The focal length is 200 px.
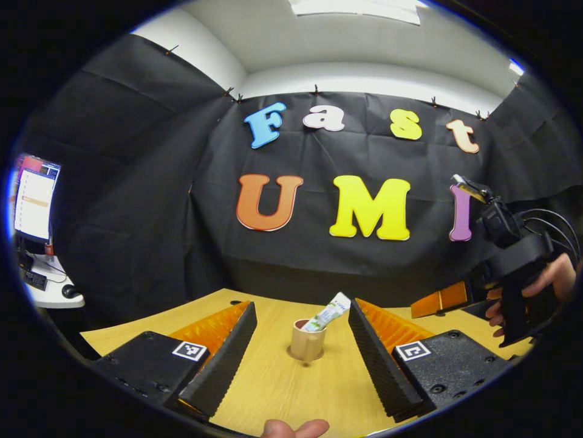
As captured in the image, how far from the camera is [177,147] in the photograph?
849mm

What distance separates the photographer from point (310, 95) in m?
1.047

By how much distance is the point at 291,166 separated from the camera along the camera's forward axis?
912mm

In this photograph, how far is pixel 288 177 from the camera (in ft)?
2.925

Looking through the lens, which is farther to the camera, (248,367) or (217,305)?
(217,305)

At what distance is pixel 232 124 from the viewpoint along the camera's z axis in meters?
1.053

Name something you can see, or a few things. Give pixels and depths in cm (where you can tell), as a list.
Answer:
- wooden desktop [285, 389]
- cup [306, 340]: 33.5 cm
- toothpaste [328, 312]

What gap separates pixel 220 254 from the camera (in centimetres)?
84.6

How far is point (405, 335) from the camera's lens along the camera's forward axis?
0.254 feet

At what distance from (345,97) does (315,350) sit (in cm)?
142.0

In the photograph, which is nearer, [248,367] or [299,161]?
[248,367]

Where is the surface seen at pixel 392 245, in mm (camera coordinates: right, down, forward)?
(413, 122, 719)

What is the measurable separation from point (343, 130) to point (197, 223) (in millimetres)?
939

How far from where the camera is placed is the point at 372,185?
2.619 feet

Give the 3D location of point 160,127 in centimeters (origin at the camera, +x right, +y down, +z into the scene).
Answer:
(-70.3, -54.6, 73.9)

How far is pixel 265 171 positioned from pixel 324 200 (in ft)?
1.110

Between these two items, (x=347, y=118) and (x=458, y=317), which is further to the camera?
(x=347, y=118)

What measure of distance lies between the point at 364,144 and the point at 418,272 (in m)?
0.739
